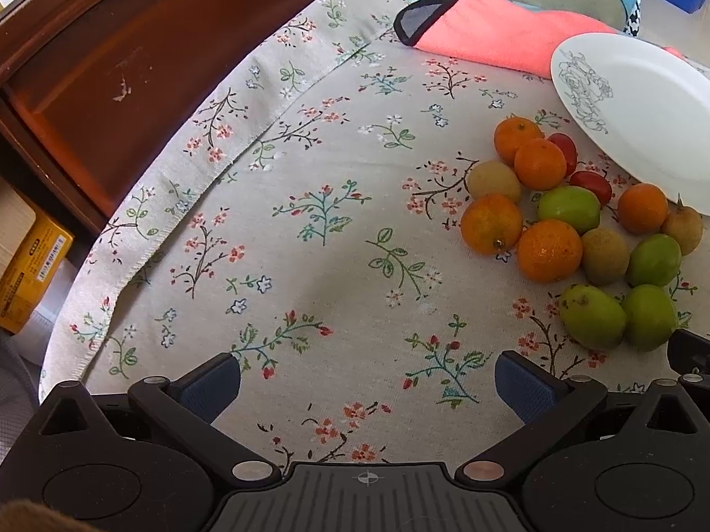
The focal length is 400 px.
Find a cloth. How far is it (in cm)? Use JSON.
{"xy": [305, 247], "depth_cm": 21.9}
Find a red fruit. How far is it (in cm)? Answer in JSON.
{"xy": [590, 180], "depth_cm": 20.1}
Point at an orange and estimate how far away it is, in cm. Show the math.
Pixel: (490, 223)
Edges: (470, 203), (512, 246)
Span in pixels = √((512 - 470)² + (246 - 203)²) = 60 px
Physical span ≈ 3.0 cm
Distance from the camera = focal length · physical span / span in pixels = 400 · 3.0 / 60 = 20.0 cm
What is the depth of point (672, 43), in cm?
86.5
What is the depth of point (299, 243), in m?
0.222
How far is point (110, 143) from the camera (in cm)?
22.1
